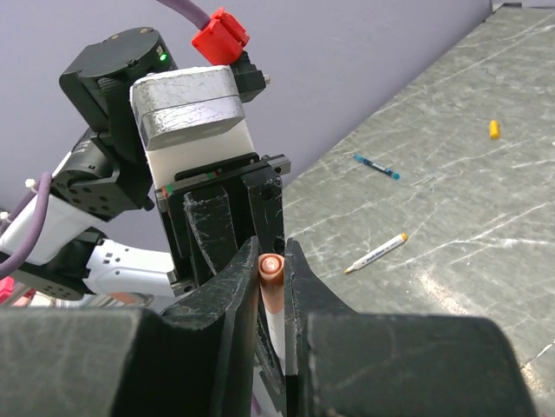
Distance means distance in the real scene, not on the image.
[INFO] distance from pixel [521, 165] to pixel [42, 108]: 739 millimetres
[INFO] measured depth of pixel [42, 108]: 524 millimetres
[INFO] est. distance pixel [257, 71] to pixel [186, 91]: 37 millimetres
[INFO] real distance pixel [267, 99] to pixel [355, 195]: 250 millimetres
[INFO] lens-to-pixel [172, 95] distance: 134 millimetres
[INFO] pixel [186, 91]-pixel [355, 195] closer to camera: pixel [186, 91]
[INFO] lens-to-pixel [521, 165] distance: 509 millimetres
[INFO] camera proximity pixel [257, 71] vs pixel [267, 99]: pixel [257, 71]
